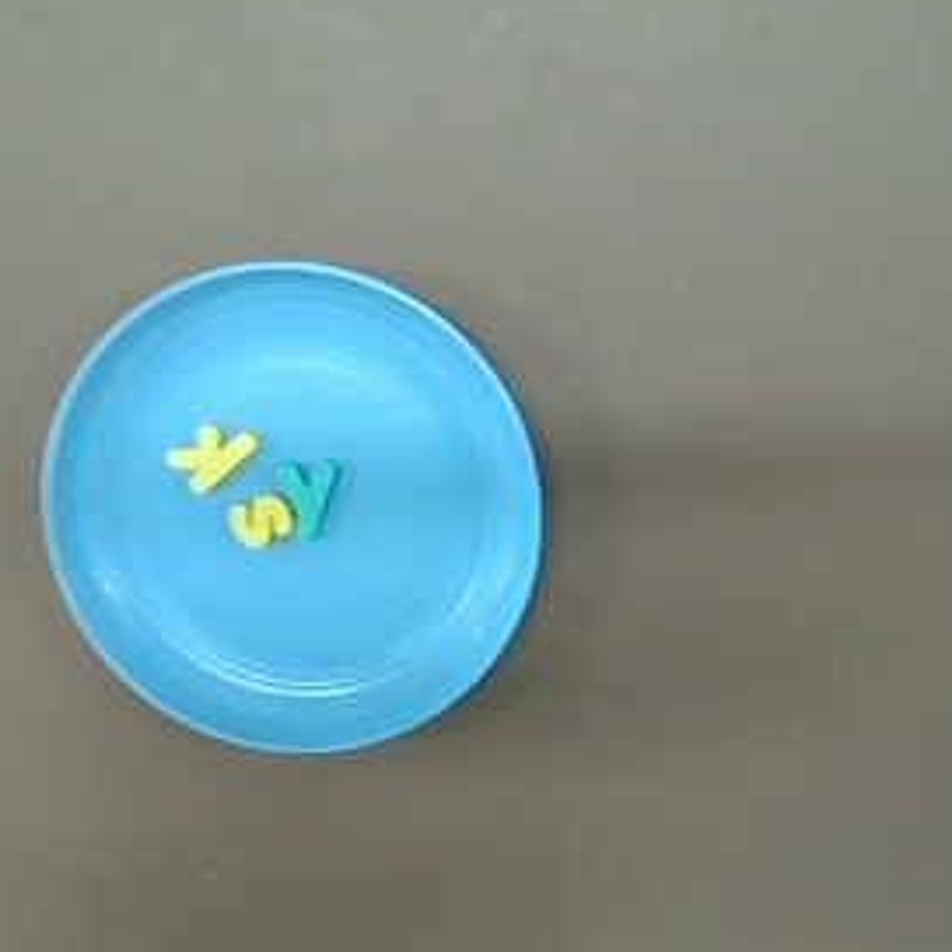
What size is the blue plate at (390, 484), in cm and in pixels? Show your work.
True size ≈ 19.7 cm
Edges: (43, 507), (540, 507)
Size in pixels = 540 - 43 = 497 px
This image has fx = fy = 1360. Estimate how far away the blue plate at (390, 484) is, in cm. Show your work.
Depth = focal length × true size / size in pixels = 1360 × 19.7 / 497 = 53.9 cm
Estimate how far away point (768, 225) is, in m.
0.510
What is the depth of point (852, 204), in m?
0.505
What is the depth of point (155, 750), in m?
0.593
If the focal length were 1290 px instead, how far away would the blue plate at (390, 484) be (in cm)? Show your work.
Depth = focal length × true size / size in pixels = 1290 × 19.7 / 497 = 51.1 cm
